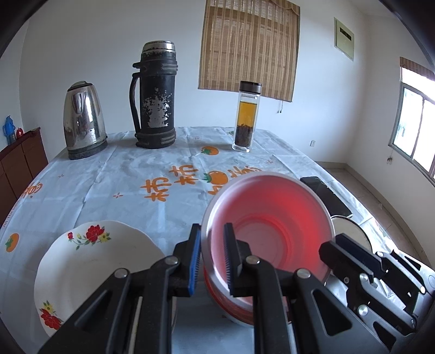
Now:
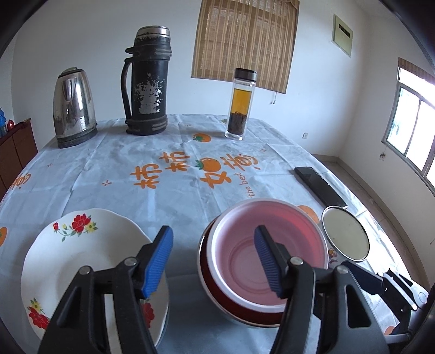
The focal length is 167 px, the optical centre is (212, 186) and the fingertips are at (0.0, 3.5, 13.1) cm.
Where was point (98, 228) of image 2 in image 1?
[111, 238]
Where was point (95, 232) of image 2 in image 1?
[108, 242]
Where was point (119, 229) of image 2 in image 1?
[131, 240]
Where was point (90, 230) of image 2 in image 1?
[103, 240]
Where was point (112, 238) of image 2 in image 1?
[124, 248]
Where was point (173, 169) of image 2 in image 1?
[182, 183]
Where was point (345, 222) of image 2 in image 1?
[348, 230]
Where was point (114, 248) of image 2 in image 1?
[125, 257]
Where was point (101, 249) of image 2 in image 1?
[113, 258]
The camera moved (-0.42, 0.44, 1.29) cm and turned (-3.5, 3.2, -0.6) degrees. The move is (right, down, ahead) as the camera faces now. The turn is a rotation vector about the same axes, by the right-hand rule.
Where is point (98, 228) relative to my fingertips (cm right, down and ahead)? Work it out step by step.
Match in image 1: (111, 238)
Lens distortion: too large to triangulate
Depth ≈ 15.0 cm
Right of the camera ≈ -12.7 cm
Down from the camera ≈ 4.7 cm
From the fingertips = (right, down, depth) - fingertips = (-12.7, 4.7, 15.0) - (0.0, 3.5, 13.1) = (-12.7, 1.2, 1.9) cm
If I closed now, would that point be between the fingertips? no
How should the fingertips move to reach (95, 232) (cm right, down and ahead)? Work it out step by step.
Match in image 1: (108, 242)
Lens distortion: too large to triangulate
Depth ≈ 14.8 cm
Right of the camera ≈ -13.1 cm
Down from the camera ≈ 5.2 cm
From the fingertips = (right, down, depth) - fingertips = (-13.1, 5.2, 14.8) - (0.0, 3.5, 13.1) = (-13.1, 1.7, 1.7) cm
If I closed now, would that point be between the fingertips? no
